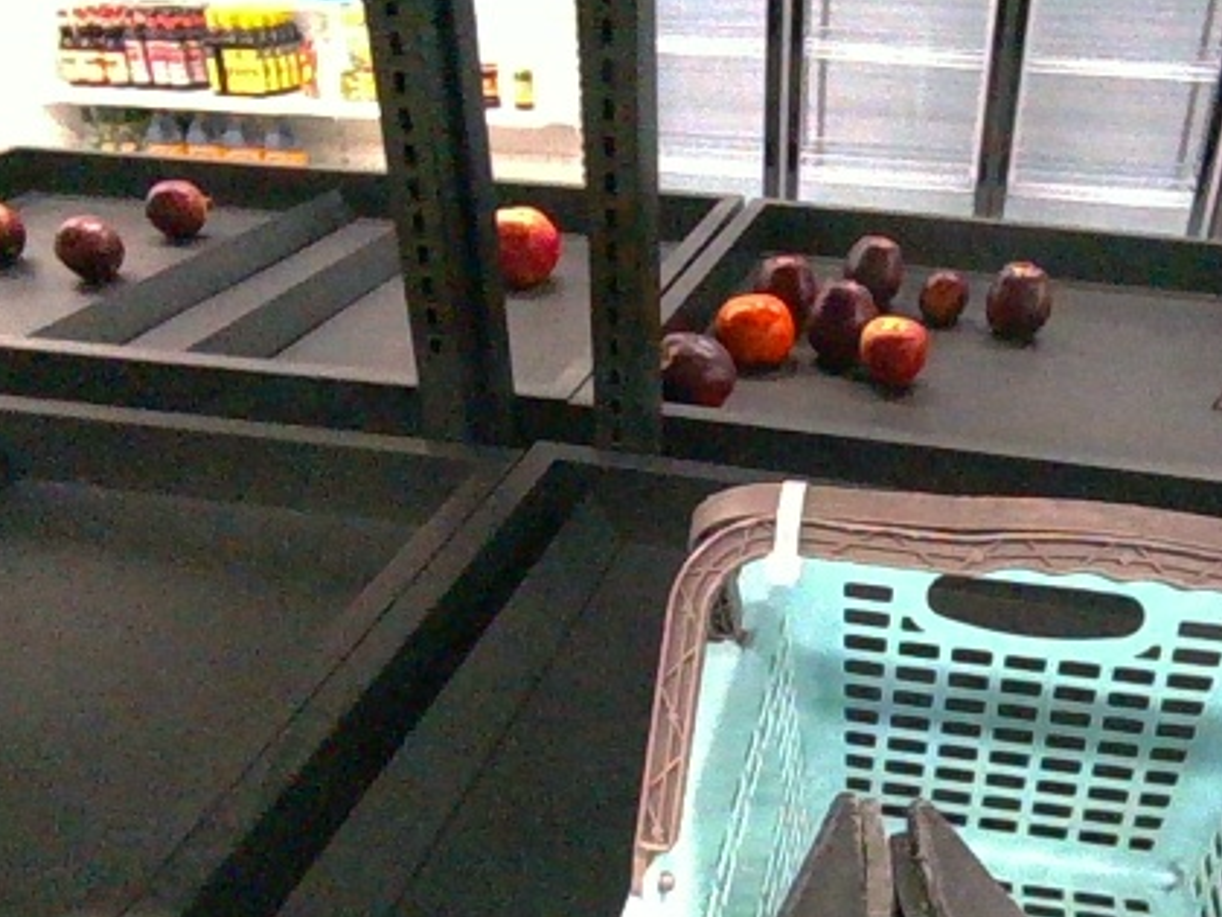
Question: From the viewpoint of the camera, is the orange-red fruit at [755, 327] to the right or left of the basket at [1188, 775]?
Answer: Left

Question: If the basket at [1188, 775] were pushed to the orange-red fruit at [755, 327], would it move closer to the viewer or farther from the viewer?
Answer: Farther

Question: From what you can see, is the orange-red fruit at [755, 327] narrow enough to fit between fingers opened to 20 centimeters?
Answer: Yes

